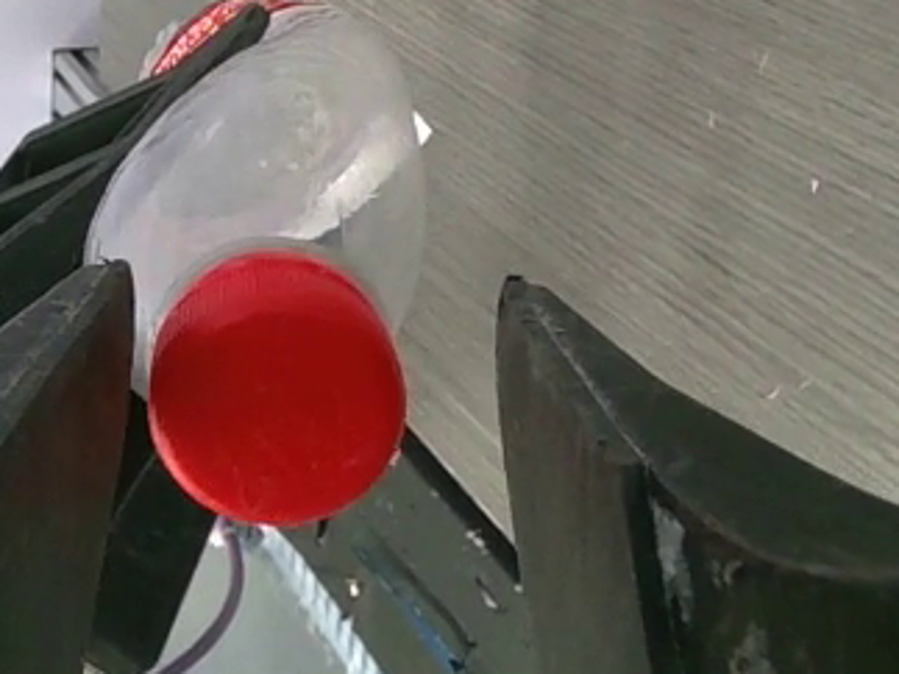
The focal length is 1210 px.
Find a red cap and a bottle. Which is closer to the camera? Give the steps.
Red cap: at (271, 380), depth ≈ 14.2 cm
Bottle: at (263, 199), depth ≈ 19.3 cm
Comparison: 14.2 < 19.3
Answer: red cap
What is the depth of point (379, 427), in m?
0.143
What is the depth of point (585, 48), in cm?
34.8
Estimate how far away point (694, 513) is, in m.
0.074
